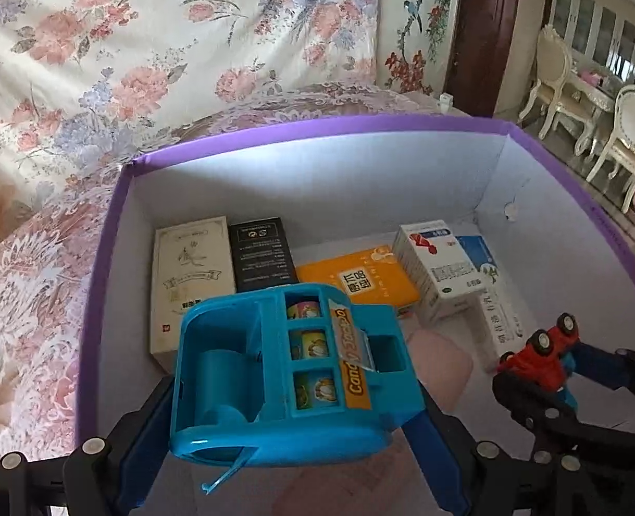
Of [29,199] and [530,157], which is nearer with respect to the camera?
[530,157]

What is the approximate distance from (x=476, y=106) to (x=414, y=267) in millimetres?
2231

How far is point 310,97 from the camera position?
502 millimetres

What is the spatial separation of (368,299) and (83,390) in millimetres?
167

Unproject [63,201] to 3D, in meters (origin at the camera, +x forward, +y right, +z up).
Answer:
(0.335, -0.341, 0.089)

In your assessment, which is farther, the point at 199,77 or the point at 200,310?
the point at 199,77

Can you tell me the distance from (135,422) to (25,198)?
2.187 ft

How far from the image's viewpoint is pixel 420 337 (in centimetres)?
18.4

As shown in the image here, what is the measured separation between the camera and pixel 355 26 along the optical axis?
0.752 meters

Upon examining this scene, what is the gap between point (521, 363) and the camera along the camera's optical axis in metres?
0.130

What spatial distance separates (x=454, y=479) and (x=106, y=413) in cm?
11.4

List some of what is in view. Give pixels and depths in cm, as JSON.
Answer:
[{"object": "purple-rimmed box", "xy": [322, 126], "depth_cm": 19.1}, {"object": "blue toy candy dispenser", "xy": [290, 379], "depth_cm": 8.2}]

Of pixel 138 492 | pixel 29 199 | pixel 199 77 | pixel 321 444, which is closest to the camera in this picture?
pixel 138 492

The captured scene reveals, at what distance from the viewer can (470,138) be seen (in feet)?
0.718

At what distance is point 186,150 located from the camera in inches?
6.92

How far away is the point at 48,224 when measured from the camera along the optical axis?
0.308m

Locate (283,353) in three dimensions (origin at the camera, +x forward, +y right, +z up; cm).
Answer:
(8.8, -0.9, -2.7)

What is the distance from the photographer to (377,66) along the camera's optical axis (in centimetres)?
99.1
